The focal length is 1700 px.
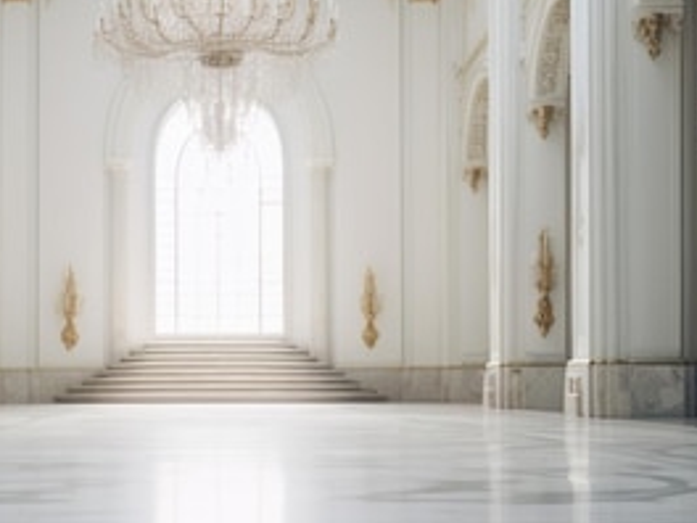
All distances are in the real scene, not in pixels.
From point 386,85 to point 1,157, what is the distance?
577 centimetres

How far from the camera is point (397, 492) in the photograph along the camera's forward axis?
21.3 ft

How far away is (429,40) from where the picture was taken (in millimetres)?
25164

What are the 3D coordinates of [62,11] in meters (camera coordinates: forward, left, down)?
(24.98, 4.24, -3.70)

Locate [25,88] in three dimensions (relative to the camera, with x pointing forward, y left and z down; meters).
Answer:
(24.76, 4.75, -2.54)

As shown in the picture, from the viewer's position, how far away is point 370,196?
25.3 m

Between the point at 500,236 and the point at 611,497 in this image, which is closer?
the point at 611,497

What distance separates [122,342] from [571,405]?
10.6m

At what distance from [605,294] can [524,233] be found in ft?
14.1

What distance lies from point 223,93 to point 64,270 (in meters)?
7.08

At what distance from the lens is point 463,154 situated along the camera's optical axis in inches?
947

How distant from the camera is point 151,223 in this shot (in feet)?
84.6

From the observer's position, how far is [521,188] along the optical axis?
64.4ft

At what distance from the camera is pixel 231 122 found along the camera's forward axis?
61.8 ft

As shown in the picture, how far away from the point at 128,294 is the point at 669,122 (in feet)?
38.6

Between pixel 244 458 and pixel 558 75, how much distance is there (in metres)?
11.3

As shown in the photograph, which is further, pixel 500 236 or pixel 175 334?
pixel 175 334

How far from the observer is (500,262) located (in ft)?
65.3

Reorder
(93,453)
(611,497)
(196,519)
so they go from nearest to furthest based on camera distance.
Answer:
1. (196,519)
2. (611,497)
3. (93,453)

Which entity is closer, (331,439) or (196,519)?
(196,519)

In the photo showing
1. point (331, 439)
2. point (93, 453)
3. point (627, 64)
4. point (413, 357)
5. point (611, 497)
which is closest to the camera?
point (611, 497)

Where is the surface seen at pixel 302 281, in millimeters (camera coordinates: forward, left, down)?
(25937, 705, 301)

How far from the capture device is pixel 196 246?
26820 millimetres
